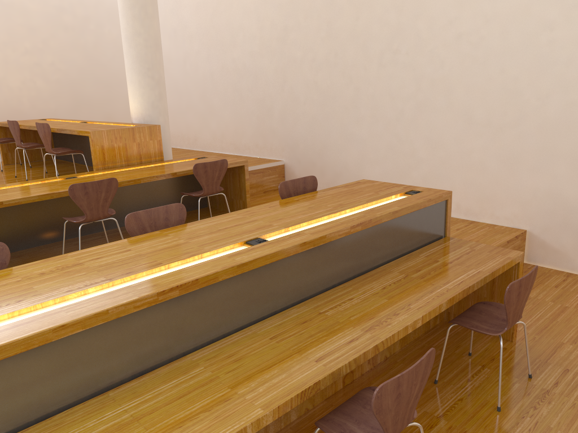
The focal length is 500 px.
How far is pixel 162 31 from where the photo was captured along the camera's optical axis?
807 centimetres

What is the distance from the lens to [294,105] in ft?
20.6

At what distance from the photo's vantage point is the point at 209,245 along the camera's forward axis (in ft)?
8.03

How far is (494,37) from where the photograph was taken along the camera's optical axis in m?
4.38

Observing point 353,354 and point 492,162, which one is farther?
point 492,162

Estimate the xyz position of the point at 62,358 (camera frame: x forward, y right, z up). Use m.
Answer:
(1.71, -0.77, -0.48)

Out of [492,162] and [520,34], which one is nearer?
[520,34]

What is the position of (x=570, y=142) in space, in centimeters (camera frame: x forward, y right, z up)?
(412, 232, 61)

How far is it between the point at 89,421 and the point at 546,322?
304 cm

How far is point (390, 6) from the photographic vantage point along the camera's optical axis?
505 cm

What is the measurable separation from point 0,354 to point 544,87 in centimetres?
428

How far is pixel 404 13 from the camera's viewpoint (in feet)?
16.3

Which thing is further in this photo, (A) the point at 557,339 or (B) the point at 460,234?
(B) the point at 460,234

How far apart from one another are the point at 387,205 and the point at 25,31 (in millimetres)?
6915

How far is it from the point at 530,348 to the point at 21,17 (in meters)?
7.95

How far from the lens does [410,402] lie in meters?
1.83

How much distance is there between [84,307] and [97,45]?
763 centimetres

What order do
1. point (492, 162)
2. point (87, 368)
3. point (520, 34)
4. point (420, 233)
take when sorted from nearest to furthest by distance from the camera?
point (87, 368), point (420, 233), point (520, 34), point (492, 162)

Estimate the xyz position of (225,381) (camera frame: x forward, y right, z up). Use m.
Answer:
(1.86, -0.24, -0.62)

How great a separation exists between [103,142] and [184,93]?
10.9ft

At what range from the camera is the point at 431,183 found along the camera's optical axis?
5.13m

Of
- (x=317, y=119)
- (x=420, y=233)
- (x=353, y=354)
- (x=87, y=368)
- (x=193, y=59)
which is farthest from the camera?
(x=193, y=59)

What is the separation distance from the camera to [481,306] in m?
2.90
